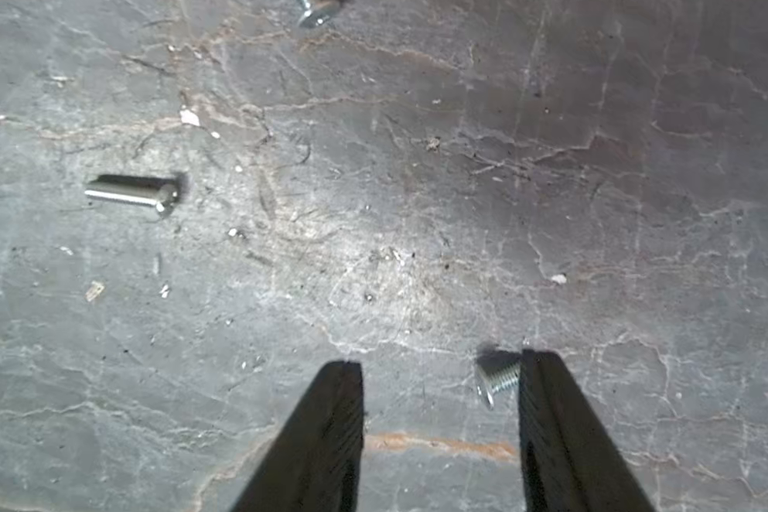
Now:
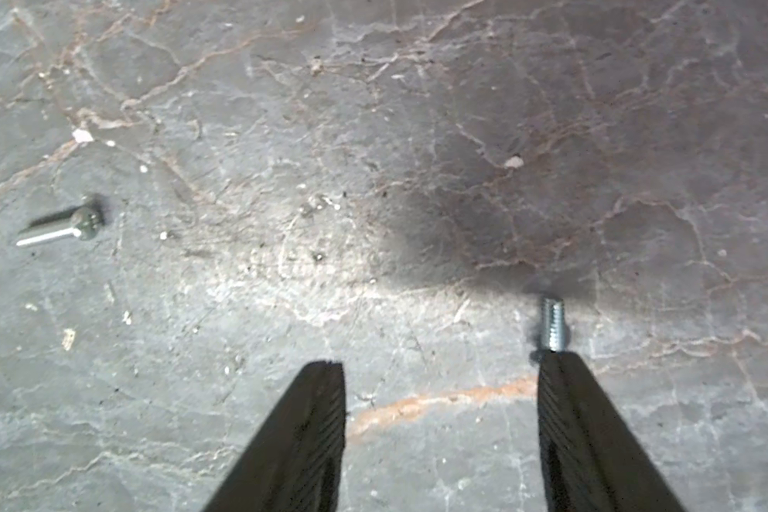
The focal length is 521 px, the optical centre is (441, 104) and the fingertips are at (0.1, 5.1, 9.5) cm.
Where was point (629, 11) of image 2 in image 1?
[688, 200]
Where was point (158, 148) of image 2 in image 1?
[261, 156]
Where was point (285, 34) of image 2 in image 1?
[417, 108]
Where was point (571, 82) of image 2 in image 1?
[626, 235]
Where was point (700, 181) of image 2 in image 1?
[685, 339]
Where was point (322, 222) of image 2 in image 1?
[384, 270]
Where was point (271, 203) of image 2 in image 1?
[346, 239]
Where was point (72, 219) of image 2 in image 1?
[158, 192]
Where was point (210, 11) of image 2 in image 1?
[360, 62]
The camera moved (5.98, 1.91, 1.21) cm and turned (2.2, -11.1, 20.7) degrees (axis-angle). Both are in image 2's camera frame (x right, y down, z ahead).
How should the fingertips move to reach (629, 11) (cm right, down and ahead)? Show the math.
Match in image 1: (688, 200)
Lens distortion: small
Without the rotation = (688, 200) rotated by (-2.2, 11.1, -20.7) degrees = (851, 108)
Disparity in x = 851 - 629 = 222 px
Pixels from centre = 851 - 441 = 410 px
Depth = (focal length * move right - pixels from centre * move ahead) / disparity = (521 * 5.98 - 410 * 1.21) / 222 = (3115.58 - 496.1) / 222 = 2619.48 / 222 = 11.8 cm
Right of the camera = (x - centre x) * depth / focal length = (629 - 441) * 11.8 / 521 = 4.3 cm
Down from the camera = (y - centre y) * depth / focal length = (11 - 104) * 11.8 / 521 = -2.1 cm
Offset = (right, down, depth) - fingertips = (4.3, -2.1, 11.8) - (0.1, 5.1, 9.5) = (4.2, -7.2, 2.3) cm
Between the fingers? no
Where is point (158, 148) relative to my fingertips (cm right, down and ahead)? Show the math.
Match in image 1: (261, 156)
Lens distortion: small
Without the rotation = (261, 156) rotated by (-2.2, 11.1, -20.7) degrees = (397, 214)
Disparity in x = 397 - 158 = 239 px
Pixels from centre = 397 - 441 = -44 px
Depth = (focal length * move right - pixels from centre * move ahead) / disparity = (521 * 5.98 - (-44) * 1.21) / 239 = (3115.58 - (-53.24)) / 239 = 3168.82 / 239 = 13.3 cm
Right of the camera = (x - centre x) * depth / focal length = (158 - 441) * 13.3 / 521 = -7.2 cm
Down from the camera = (y - centre y) * depth / focal length = (148 - 104) * 13.3 / 521 = 1.1 cm
Offset = (right, down, depth) - fingertips = (-7.2, 1.1, 13.3) - (0.1, 5.1, 9.5) = (-7.3, -4.0, 3.8) cm
Between the fingers? no
